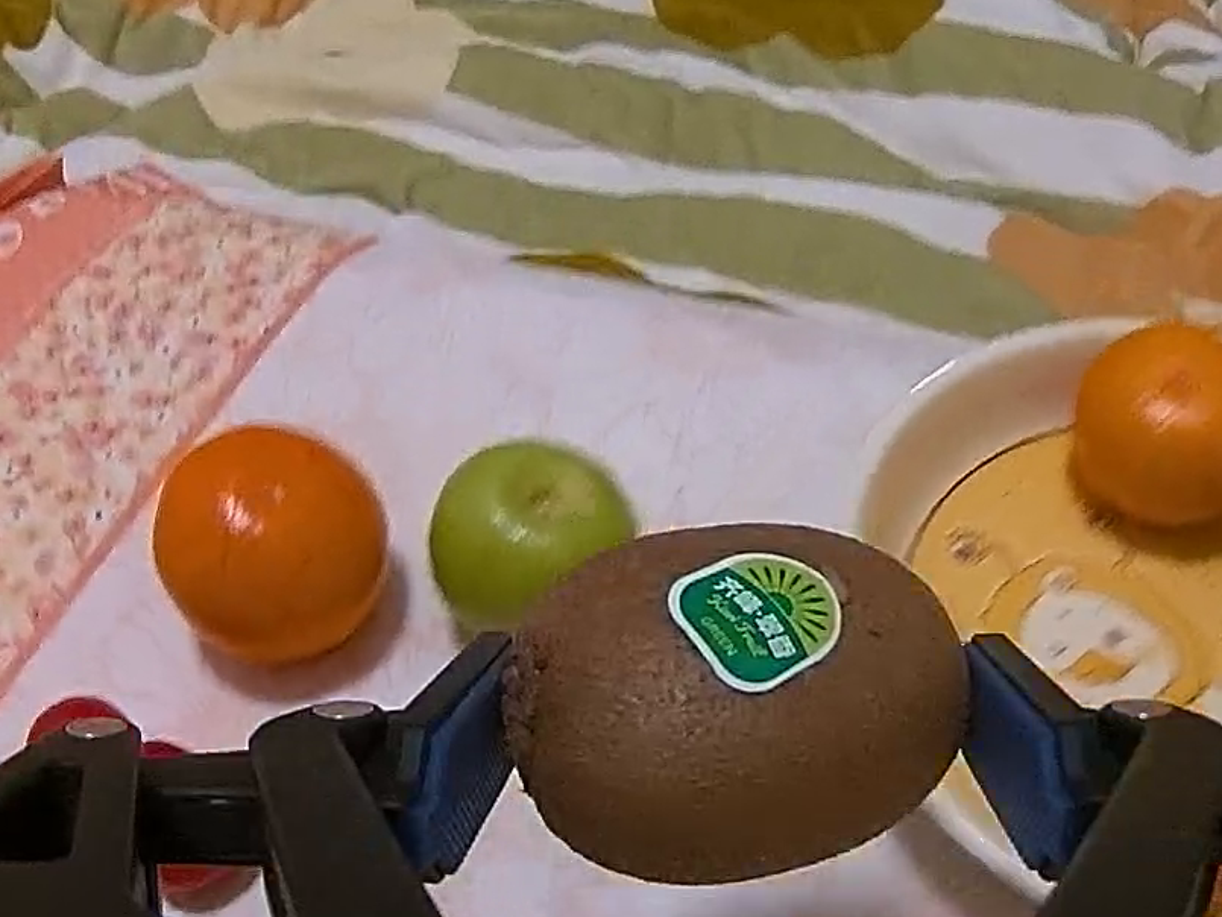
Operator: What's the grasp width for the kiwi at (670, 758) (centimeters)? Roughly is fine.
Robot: 5 centimeters
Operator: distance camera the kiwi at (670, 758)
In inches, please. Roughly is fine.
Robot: 5 inches
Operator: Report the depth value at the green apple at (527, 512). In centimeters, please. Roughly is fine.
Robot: 26 centimeters
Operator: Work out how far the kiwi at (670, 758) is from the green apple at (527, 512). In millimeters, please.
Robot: 150 millimeters
